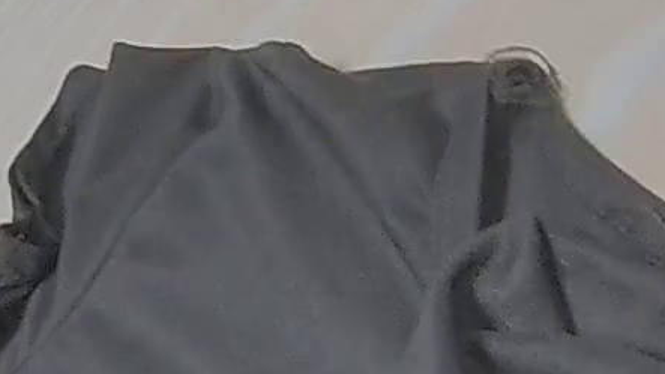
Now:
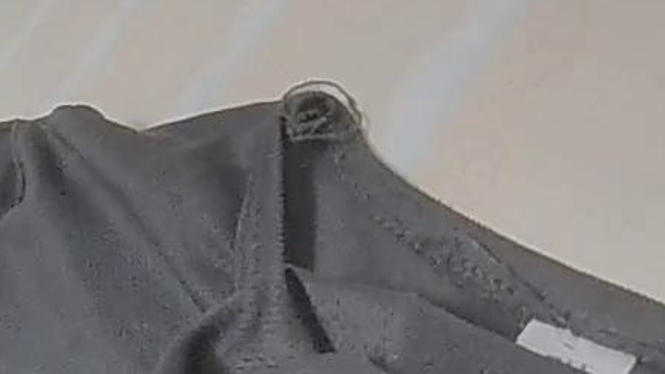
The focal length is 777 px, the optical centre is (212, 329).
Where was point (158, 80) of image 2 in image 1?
[359, 25]
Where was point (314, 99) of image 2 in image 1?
[519, 66]
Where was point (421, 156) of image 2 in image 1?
[614, 131]
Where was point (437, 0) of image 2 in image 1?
out of view
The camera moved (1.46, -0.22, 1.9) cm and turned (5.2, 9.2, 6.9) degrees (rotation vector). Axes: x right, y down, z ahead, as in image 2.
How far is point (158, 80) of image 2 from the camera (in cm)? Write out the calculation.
Same point in image 1: (359, 25)
Lens distortion: too large to triangulate
Depth ~ 23.6 cm
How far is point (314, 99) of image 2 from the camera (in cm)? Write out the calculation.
Same point in image 1: (519, 66)
Lens distortion: too large to triangulate
Depth ~ 16.8 cm
